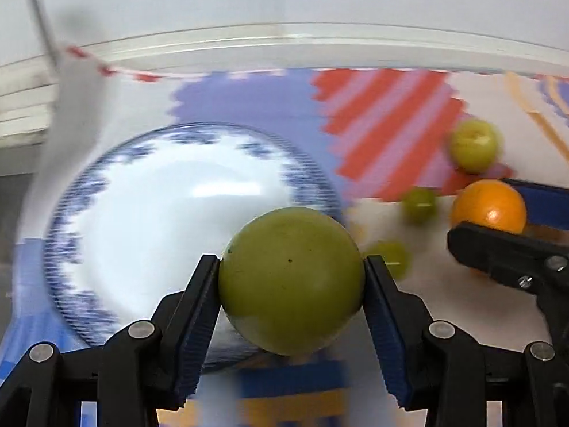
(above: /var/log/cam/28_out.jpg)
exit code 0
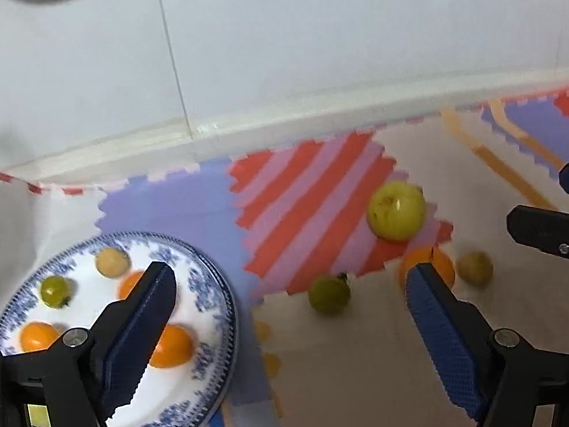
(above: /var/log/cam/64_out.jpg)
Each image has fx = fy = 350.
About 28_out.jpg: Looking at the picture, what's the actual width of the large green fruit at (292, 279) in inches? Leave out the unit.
1.9

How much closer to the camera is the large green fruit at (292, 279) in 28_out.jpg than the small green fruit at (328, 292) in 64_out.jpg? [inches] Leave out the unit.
5.0

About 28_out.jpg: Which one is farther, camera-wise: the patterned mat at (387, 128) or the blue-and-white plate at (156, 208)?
patterned mat

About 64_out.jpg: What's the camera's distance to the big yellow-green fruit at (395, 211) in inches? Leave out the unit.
10.3

